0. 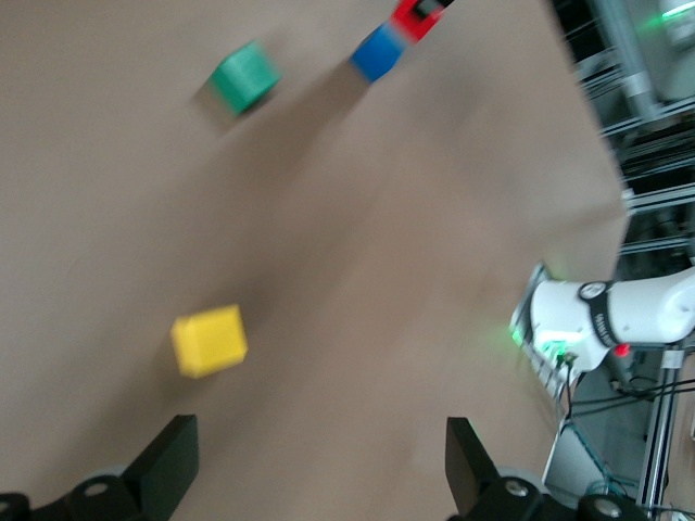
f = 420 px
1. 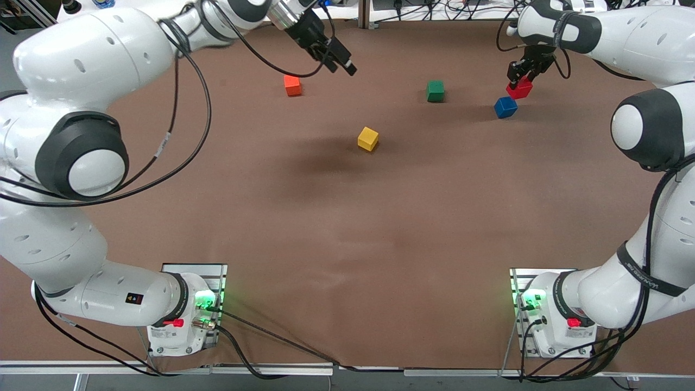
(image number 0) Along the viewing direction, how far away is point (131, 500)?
100mm
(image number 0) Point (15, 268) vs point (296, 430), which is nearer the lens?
Point (15, 268)
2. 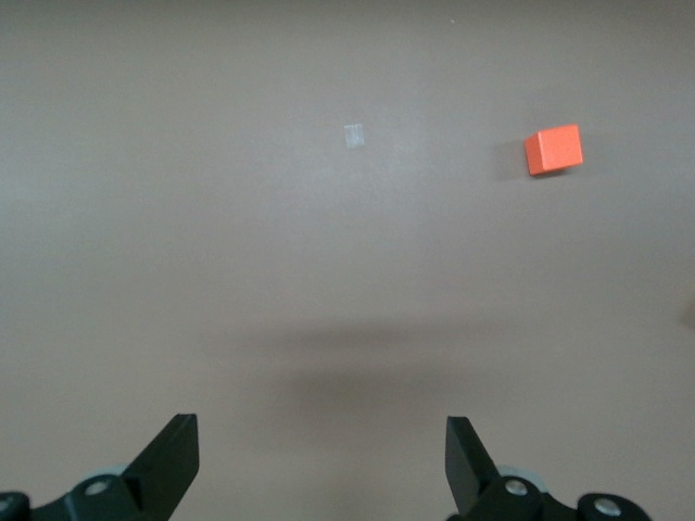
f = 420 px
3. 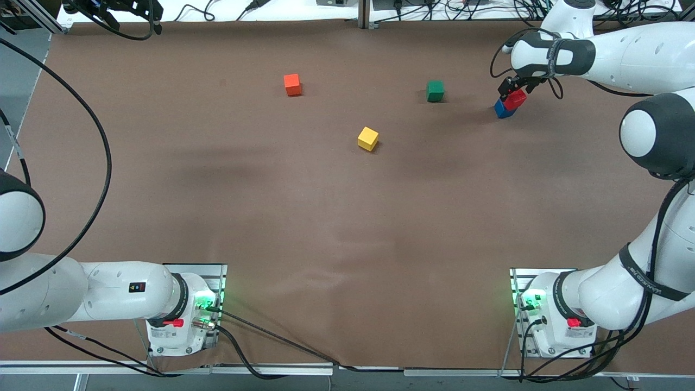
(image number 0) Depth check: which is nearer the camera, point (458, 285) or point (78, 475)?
Point (78, 475)
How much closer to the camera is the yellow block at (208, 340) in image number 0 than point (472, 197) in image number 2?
170mm
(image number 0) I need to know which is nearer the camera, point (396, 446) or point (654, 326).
Point (396, 446)
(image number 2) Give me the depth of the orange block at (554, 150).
519mm
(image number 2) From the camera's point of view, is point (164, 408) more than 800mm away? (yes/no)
No
